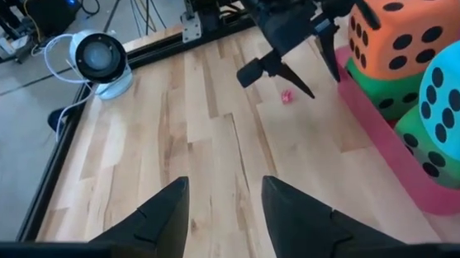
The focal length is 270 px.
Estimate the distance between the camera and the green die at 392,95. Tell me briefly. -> 32.8 cm or so.
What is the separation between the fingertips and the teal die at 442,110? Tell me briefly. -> roughly 22.3 cm
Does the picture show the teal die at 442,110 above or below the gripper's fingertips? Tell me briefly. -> In the picture, the teal die at 442,110 is above the gripper's fingertips.
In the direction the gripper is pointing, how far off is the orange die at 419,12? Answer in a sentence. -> That'd be 18.3 cm.
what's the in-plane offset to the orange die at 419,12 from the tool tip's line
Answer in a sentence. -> Go 19.6 cm right and 8.3 cm up.
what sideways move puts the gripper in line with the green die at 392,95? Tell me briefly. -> For the green die at 392,95: 22.4 cm right.
